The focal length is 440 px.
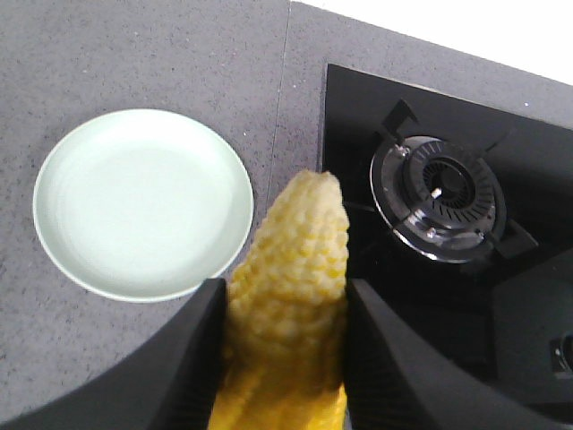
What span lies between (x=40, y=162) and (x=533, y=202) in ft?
1.910

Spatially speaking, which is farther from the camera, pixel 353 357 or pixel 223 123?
pixel 223 123

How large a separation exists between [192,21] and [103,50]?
0.399ft

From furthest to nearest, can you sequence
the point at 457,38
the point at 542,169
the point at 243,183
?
the point at 457,38
the point at 542,169
the point at 243,183

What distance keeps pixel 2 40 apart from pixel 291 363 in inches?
20.92

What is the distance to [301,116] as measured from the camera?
1.795 feet

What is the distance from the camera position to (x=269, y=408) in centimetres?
10.4

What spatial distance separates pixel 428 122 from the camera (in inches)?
23.43

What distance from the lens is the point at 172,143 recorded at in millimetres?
468

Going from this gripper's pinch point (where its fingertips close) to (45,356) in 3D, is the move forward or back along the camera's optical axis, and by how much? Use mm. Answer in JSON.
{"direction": "forward", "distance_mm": 243}

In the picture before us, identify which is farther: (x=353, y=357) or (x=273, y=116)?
(x=273, y=116)

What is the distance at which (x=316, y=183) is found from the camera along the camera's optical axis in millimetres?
105

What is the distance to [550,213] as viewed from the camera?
584 mm

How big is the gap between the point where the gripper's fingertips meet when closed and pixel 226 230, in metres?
0.324

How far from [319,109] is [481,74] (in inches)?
11.54

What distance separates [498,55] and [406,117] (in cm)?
29.0

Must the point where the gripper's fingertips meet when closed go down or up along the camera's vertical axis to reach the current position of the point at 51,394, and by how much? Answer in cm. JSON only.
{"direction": "down", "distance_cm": 12.3}

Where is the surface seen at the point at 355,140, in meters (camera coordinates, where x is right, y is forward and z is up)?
(0.086, 0.548, 0.076)

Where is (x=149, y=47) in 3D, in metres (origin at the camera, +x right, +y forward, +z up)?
(-0.163, 0.531, 0.184)

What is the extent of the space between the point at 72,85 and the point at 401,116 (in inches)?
14.53

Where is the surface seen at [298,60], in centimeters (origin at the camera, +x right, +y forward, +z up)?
(1.6, 58.8, 18.7)

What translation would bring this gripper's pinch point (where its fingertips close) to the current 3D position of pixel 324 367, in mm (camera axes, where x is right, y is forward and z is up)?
(9, -15, -9)

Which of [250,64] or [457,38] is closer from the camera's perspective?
[250,64]

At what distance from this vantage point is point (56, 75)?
1.572 feet

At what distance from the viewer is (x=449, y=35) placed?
673 millimetres

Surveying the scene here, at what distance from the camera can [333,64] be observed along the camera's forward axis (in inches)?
23.48

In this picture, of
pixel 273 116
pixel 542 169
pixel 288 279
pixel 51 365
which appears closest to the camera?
pixel 288 279
